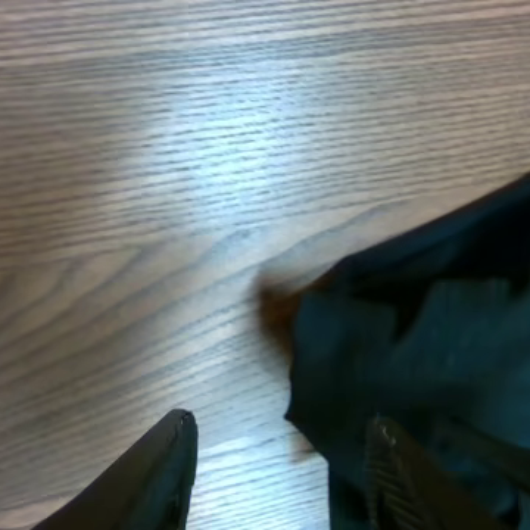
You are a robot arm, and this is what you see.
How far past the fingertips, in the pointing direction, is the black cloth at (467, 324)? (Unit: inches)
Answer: 6.6 inches
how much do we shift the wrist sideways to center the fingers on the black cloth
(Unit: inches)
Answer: Right by 4.3 inches
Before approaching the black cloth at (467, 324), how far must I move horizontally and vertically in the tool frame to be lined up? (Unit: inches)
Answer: Right by 4.3 inches, then down by 3.3 inches
